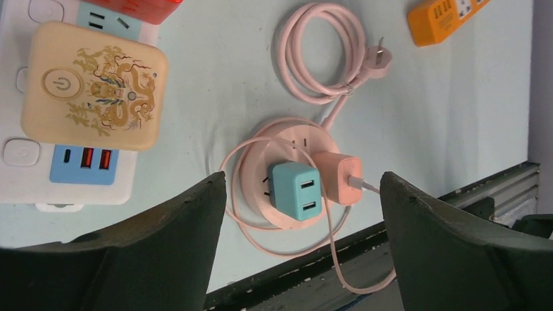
- In 'from the camera, the teal adapter is on the ___ of the orange power strip', which option is correct, right or left?
- Left
- Using top-left origin pixel coordinates, which of the teal adapter or the orange power strip has the maximum vertical coordinate?
- The teal adapter
- Which direction word would guide someone correctly about where the orange power strip is relative to the teal adapter, left or right?
- Right
